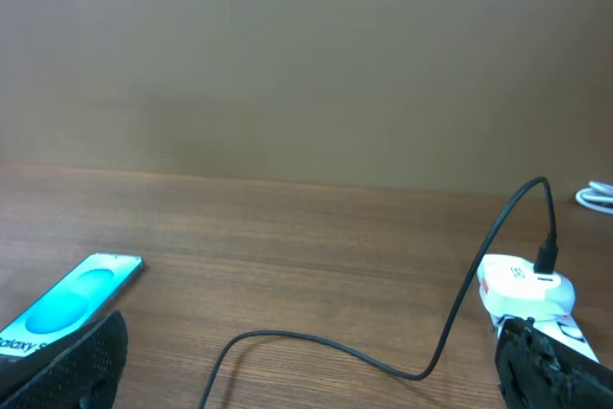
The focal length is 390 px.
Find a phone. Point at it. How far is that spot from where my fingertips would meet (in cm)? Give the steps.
Where the fingertips would meet: at (311, 335), depth ≈ 9.5 cm
Phone: at (94, 282), depth ≈ 39.1 cm
Forward = object depth − fingertip depth = 39.1 − 9.5 = 29.6 cm
Right of the fingertips ≈ -22.4 cm
Down from the fingertips ≈ 5.6 cm
Total distance = √(forward² + right² + down²) = √(29.6² + (-22.4)² + 5.6²) = 37.5 cm
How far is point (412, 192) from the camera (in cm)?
61.8
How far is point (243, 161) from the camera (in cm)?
65.5
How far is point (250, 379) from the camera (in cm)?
29.9
